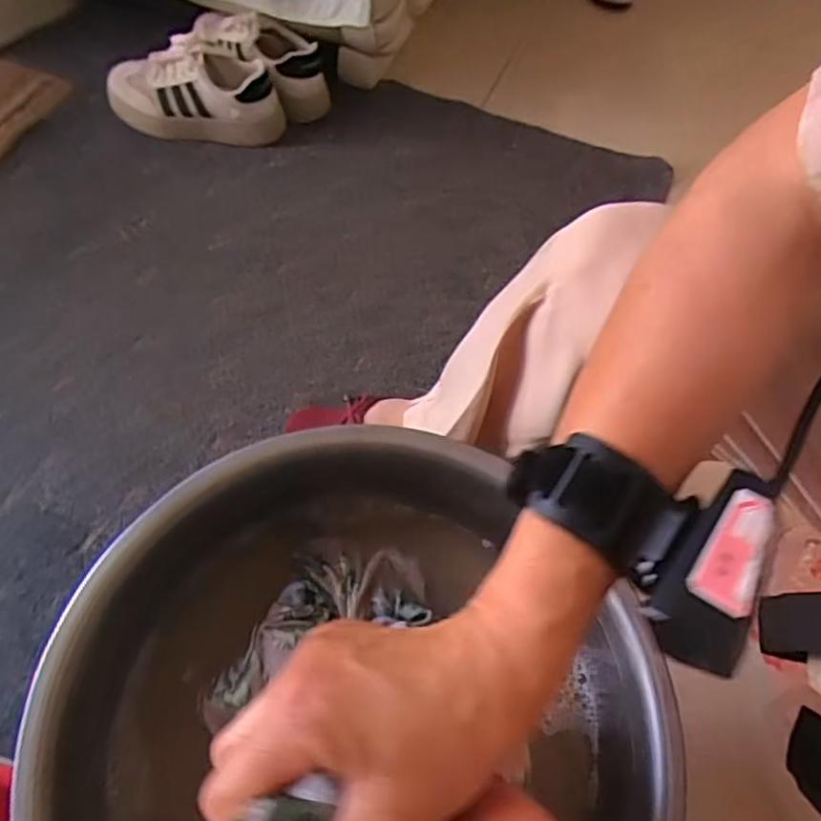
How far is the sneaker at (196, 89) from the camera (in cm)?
94.5
